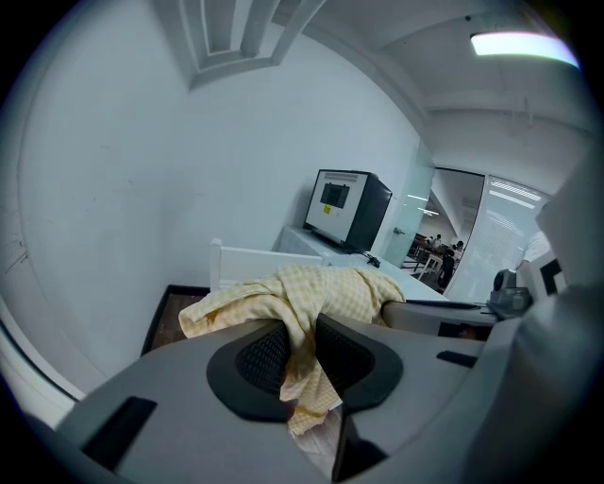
Taking the clothing at pixel x=311, y=288 as the reference, how far behind it is the surface at x=388, y=208 in depth?
a) 1546 millimeters
b) 702 millimeters
c) 473 millimeters
d) 1042 millimeters
a) 1546 millimeters
Give the depth of the surface at x=186, y=233 relative to the camera.
a) 881 millimeters
b) 2286 millimeters
c) 547 millimeters
d) 1419 millimeters
a) 881 millimeters
How far does the surface at x=267, y=128 lie from the point of view of this shot?
a) 847 millimeters
b) 1380 millimeters
c) 2248 millimeters
a) 847 millimeters
